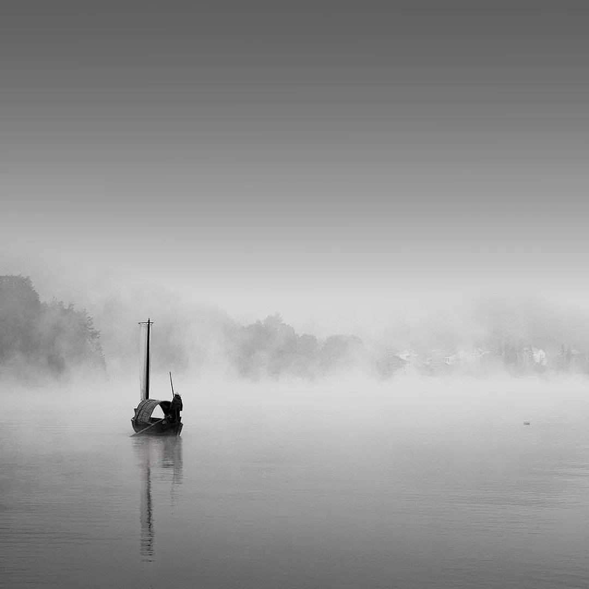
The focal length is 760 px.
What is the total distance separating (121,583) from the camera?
24.7m

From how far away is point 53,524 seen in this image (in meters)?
33.5

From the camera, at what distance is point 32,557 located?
27.8 meters

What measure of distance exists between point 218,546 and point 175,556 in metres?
2.41

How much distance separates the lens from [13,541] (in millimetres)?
30141

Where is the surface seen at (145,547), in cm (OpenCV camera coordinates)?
(-581, 984, 2956)

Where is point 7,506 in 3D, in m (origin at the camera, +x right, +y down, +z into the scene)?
(-14.38, 10.63, 38.09)

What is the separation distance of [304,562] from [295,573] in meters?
1.50

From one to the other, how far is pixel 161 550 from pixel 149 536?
2.31 meters

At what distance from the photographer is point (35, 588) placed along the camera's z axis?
23984 millimetres

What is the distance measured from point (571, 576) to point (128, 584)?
14.9 m

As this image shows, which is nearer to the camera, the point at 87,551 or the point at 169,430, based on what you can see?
the point at 87,551

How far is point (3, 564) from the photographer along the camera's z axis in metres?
26.6

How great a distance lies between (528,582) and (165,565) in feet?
41.0

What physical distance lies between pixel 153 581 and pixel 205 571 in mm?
2077

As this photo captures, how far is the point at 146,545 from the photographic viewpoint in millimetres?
29938

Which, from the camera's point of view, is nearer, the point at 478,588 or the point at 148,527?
the point at 478,588

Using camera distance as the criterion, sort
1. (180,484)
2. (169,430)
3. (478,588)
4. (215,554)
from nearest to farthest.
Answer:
(478,588) → (215,554) → (180,484) → (169,430)

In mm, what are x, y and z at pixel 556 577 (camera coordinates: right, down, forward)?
(8885, 9626, 25797)

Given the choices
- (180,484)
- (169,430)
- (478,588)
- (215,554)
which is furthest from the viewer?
(169,430)

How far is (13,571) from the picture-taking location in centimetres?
2564

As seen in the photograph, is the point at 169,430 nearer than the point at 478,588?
No
